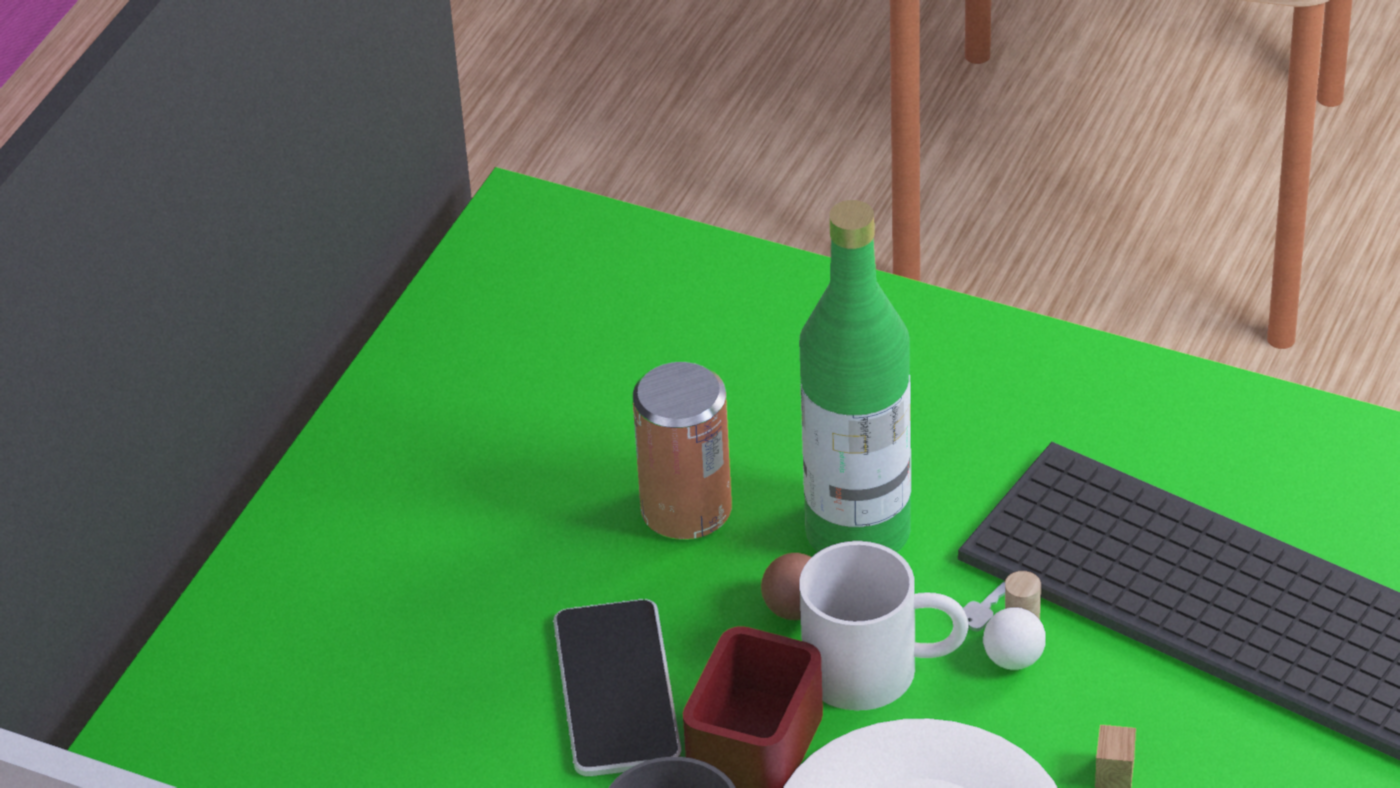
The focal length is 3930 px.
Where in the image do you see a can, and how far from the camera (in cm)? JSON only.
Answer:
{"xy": [682, 450], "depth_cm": 276.8}

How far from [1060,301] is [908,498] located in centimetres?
119.6

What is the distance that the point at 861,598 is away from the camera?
2744 mm

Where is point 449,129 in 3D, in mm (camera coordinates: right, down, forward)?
(-199, -210, 3121)

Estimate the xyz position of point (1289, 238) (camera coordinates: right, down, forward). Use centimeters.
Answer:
(57.0, -15.0, 380.1)

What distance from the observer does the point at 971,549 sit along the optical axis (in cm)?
279.9

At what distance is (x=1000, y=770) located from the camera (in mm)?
2654

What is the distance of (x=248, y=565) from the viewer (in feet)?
9.309

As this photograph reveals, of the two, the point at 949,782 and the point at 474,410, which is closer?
the point at 949,782

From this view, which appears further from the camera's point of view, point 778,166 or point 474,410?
point 778,166

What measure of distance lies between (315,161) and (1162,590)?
2.296ft

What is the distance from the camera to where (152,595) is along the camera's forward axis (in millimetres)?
2850

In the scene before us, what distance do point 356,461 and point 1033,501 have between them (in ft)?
1.644

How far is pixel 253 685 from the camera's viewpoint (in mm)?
2753

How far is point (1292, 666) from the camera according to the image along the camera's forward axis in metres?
2.707

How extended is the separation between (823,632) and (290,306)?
1.718ft

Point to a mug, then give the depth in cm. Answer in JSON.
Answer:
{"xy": [868, 623], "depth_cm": 265.4}

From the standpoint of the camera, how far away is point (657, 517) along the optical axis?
2825 millimetres
